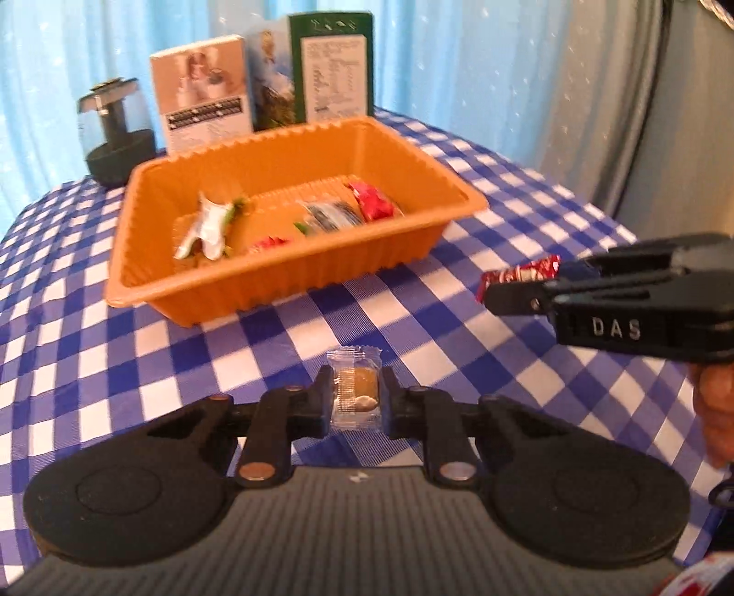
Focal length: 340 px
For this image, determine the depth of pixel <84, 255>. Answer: 29.2 cm
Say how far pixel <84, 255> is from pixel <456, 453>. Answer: 40.5 cm
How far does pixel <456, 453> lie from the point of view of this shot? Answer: 6.5 cm
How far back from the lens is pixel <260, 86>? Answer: 45.2 cm
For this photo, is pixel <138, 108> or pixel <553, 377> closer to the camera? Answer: pixel <553, 377>
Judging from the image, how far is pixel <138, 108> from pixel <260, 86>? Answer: 20.3 cm
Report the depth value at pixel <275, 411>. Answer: 8.5 cm
